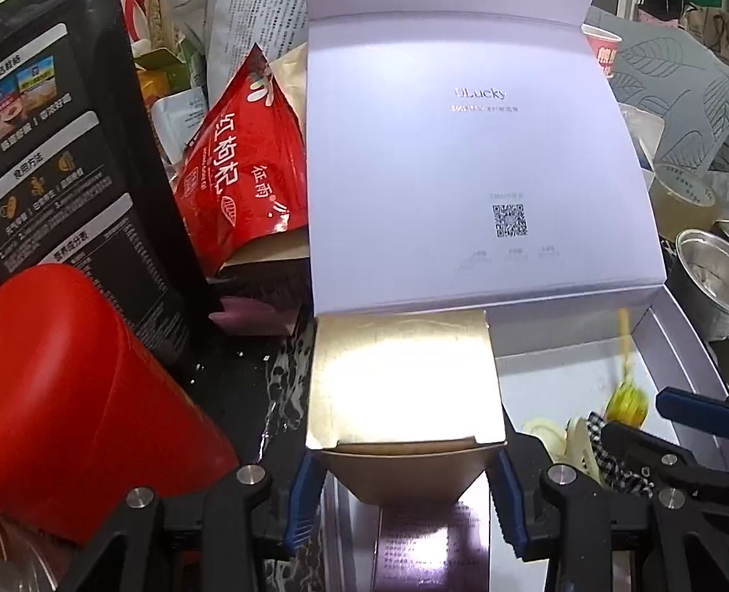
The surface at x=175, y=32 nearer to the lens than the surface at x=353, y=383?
No
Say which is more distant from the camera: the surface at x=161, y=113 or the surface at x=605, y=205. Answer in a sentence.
Between the surface at x=161, y=113 and the surface at x=605, y=205, the one lying at greater depth is the surface at x=161, y=113.
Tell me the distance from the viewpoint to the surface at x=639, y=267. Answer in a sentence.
In this image, the depth of the surface at x=639, y=267 is roughly 19.3 cm.
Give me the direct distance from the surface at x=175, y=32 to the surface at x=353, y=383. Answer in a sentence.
The distance of the surface at x=175, y=32 from the surface at x=353, y=383 is about 44.3 cm.
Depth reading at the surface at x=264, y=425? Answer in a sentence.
From where the picture was taken, the surface at x=264, y=425 is about 22.4 cm away.
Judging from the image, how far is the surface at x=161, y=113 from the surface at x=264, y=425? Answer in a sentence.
distance from the surface at x=161, y=113 to the surface at x=264, y=425 is roughly 28.7 cm
